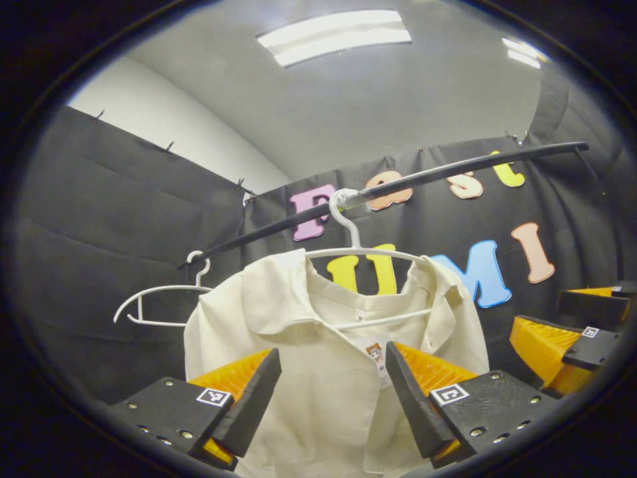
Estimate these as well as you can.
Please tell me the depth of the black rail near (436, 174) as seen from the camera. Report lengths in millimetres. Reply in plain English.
Roughly 240 mm from the viewpoint.
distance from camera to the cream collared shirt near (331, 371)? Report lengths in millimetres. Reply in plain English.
157 mm from the camera.
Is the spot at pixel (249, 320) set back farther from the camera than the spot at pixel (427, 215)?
No.
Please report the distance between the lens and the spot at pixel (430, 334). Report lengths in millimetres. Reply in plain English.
Maybe 212 mm.
